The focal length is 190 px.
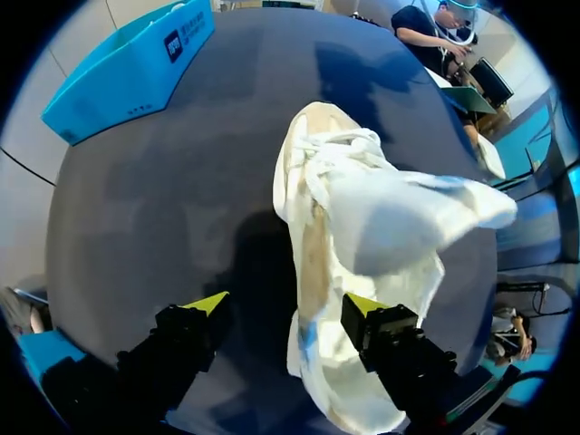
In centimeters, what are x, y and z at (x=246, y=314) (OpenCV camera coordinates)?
(-4.1, 9.0, 17.0)

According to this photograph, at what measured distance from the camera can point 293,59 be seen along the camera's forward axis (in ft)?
0.852

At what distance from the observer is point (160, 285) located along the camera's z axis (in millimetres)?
166

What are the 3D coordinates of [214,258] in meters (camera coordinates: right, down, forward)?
(-0.073, 0.036, 0.179)

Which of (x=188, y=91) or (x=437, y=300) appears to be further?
(x=188, y=91)

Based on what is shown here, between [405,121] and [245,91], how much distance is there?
10.44 inches

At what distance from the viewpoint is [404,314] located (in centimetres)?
6.7

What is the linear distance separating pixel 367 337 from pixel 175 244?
0.628ft

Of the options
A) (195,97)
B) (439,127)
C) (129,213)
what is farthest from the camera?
(439,127)

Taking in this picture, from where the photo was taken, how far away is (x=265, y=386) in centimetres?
15.2

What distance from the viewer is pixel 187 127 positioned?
0.687ft

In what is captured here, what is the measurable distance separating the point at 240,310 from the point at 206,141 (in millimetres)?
197

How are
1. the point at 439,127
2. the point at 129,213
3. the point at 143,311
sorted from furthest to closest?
the point at 439,127
the point at 129,213
the point at 143,311

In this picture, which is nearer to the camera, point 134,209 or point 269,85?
point 134,209

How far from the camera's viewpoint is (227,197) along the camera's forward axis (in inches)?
7.63

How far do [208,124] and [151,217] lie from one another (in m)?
0.138

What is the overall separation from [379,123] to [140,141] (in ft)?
1.175

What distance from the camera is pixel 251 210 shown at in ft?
0.633

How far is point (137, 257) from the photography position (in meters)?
0.169

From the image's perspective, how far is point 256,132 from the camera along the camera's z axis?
0.214 m

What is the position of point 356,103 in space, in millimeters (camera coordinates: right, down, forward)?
(107, -184, 243)

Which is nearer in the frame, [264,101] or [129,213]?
[129,213]
